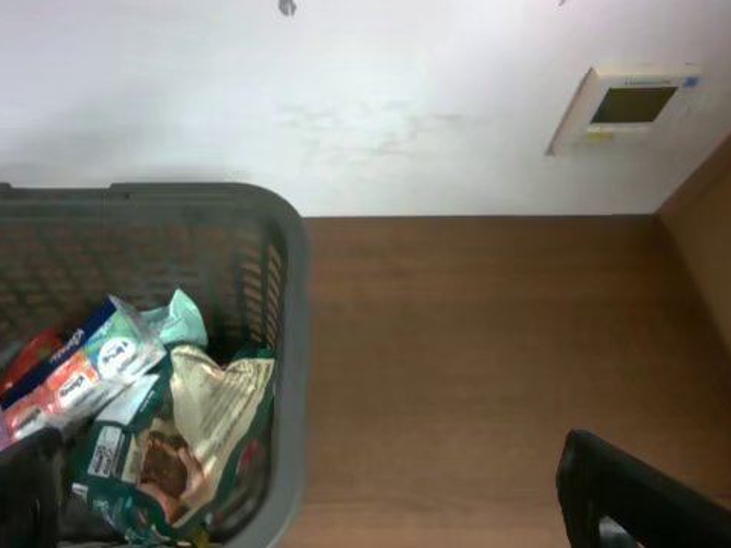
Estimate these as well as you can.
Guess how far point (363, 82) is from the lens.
Approximately 57.5 centimetres
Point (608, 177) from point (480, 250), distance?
Approximately 20.7 centimetres
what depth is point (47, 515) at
Approximately 8.2 centimetres
